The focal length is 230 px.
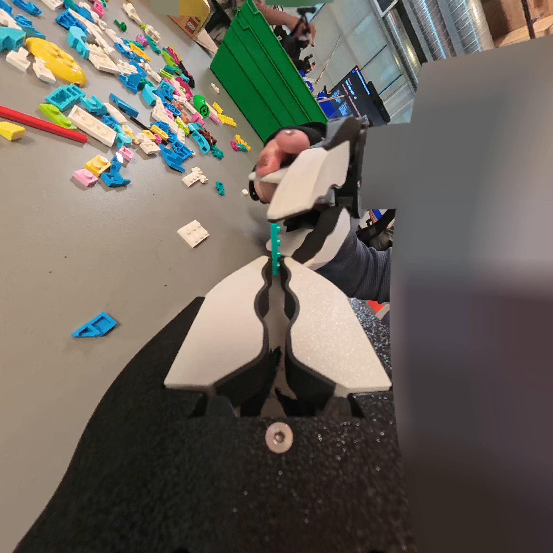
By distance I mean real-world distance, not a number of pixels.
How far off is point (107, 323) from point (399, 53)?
740.0 cm

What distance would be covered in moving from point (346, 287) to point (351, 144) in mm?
255

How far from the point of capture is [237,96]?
48.0 cm

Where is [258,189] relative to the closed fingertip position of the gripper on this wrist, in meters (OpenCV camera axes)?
(-0.017, -0.072, 0.071)

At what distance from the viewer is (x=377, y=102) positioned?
4877mm

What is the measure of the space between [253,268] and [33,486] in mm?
102

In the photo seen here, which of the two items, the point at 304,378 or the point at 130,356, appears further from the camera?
the point at 130,356

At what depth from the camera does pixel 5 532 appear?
0.210ft

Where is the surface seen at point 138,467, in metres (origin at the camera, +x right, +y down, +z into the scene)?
(-0.027, 0.037, 0.045)

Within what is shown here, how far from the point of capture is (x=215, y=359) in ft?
0.231

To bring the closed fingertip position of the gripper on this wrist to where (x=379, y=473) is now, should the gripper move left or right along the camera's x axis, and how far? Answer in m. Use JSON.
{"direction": "right", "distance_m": 0.019}

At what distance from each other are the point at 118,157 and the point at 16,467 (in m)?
0.160

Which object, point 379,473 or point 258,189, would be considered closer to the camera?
point 379,473

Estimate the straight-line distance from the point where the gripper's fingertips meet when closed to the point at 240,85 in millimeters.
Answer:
503

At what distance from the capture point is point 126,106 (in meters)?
0.189

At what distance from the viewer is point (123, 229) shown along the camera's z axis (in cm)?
13.9

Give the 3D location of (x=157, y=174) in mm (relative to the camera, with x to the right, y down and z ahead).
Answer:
(-96, -82, 188)

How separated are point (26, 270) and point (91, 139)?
0.107 meters

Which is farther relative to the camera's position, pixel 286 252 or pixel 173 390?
pixel 286 252

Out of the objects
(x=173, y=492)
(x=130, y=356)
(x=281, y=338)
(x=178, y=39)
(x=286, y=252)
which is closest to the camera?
(x=173, y=492)

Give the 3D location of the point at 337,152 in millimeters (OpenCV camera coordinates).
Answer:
(40, -81, 152)

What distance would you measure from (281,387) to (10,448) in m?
0.139

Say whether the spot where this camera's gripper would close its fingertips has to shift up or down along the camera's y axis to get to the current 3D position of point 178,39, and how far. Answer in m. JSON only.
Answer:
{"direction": "up", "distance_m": 0.406}

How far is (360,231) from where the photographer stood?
2.901m

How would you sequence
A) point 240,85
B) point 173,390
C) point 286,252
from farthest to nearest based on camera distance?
point 240,85
point 286,252
point 173,390

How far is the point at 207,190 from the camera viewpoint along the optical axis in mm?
233

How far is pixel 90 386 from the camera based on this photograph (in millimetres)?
93
